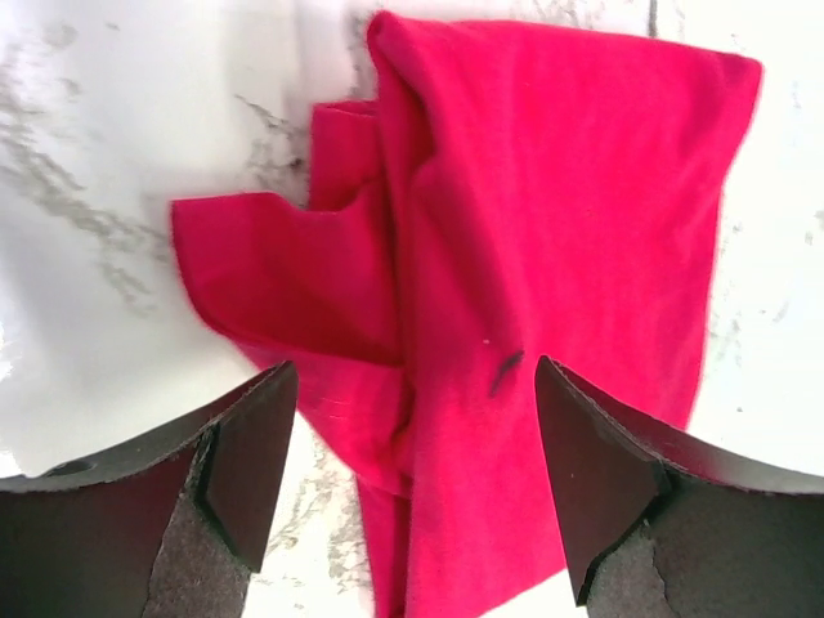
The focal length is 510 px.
Camera view: the red cloth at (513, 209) left or right of the gripper?
Right
Along the direction of approach, how far does the red cloth lie ahead of the tips?
4.5 centimetres
